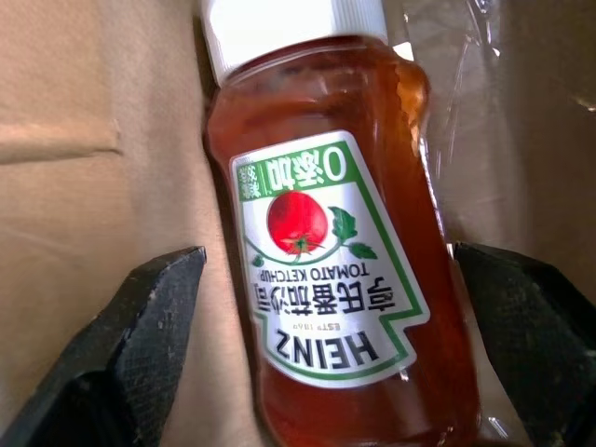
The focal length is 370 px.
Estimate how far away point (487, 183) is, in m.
0.117
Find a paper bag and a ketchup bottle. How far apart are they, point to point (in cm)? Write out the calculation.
Paper bag: at (85, 112), depth ≈ 8.4 cm
Ketchup bottle: at (326, 262), depth ≈ 9.3 cm
Offset in the image plane ≈ 6.6 cm
Depth offset = 9.3 - 8.4 = 0.9 cm
Straight-line distance = √(offset in the image plane² + depth offset²) = √(6.6² + 0.9²) = 6.7 cm
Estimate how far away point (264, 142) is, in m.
0.095
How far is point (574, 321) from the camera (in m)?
0.062
